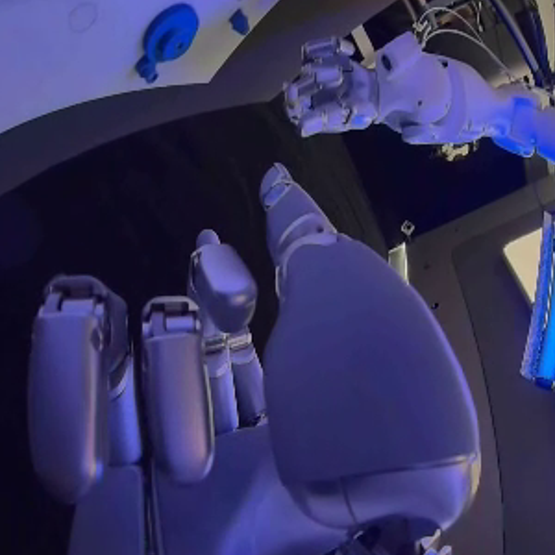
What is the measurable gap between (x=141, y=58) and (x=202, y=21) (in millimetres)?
76

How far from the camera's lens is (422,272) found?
2152mm

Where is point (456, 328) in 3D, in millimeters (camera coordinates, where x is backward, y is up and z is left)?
(-1541, -296, -1304)

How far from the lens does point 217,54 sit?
0.301 m

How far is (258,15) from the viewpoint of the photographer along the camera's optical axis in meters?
0.268

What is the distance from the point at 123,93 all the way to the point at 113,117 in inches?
1.64

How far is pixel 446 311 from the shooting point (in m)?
1.687

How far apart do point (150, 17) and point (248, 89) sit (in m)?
0.410

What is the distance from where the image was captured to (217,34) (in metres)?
0.257

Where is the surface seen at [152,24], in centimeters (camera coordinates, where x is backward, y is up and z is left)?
(-16.9, 18.8, 11.6)

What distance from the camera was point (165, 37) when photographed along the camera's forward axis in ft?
0.608

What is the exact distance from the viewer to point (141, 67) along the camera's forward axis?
8.14 inches

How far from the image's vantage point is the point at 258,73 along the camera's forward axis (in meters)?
0.472

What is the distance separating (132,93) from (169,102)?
96mm

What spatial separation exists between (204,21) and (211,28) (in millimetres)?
24

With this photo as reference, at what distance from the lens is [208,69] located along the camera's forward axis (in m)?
0.324

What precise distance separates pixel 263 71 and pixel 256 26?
0.635 feet

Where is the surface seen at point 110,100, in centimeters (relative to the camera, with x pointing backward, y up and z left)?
(-23.5, 17.3, 20.4)
